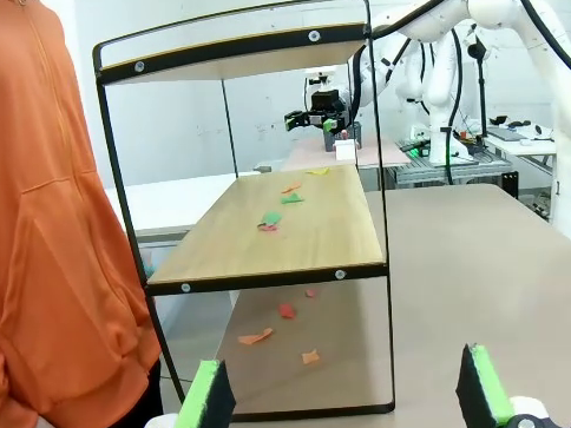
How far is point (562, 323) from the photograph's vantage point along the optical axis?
17.58 inches

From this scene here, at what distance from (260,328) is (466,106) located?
282.5 centimetres

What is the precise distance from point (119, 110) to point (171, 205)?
1.192 m

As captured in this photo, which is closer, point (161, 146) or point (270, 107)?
point (161, 146)

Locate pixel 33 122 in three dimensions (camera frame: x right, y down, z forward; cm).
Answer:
(-31.5, -11.7, 46.3)

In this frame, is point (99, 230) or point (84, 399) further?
point (99, 230)

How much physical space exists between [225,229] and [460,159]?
177.3cm

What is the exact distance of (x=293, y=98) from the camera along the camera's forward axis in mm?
3563

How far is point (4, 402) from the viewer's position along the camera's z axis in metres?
0.407

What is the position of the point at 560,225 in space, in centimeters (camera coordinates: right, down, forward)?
(67.2, 2.2, 89.6)

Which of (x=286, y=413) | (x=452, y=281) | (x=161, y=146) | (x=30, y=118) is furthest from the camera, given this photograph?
(x=161, y=146)

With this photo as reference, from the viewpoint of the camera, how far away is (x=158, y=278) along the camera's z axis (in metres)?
0.352

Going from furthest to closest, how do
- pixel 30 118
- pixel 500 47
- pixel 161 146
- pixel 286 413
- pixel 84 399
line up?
pixel 500 47 > pixel 161 146 > pixel 84 399 > pixel 30 118 > pixel 286 413

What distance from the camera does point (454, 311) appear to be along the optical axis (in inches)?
20.47

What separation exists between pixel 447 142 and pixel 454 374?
173.2cm

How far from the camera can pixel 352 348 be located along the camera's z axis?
48.5cm

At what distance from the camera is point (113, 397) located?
0.541 m

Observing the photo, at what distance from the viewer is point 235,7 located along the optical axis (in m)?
3.368

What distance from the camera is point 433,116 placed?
2.004 meters

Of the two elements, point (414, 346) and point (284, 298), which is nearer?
point (414, 346)

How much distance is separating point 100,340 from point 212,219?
0.234m

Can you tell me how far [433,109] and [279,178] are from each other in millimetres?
1583

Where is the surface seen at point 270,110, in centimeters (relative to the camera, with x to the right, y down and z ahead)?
(-13.2, -89.3, 361.0)
